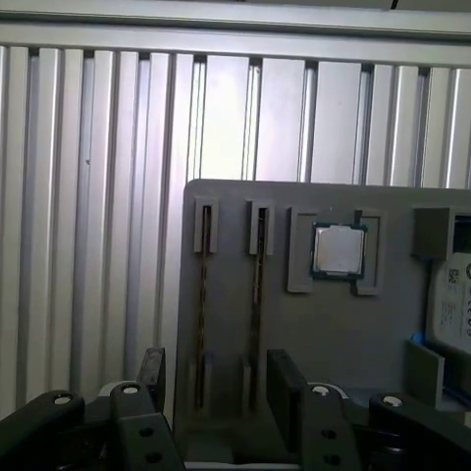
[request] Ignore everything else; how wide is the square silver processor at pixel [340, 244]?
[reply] 1.3 inches.
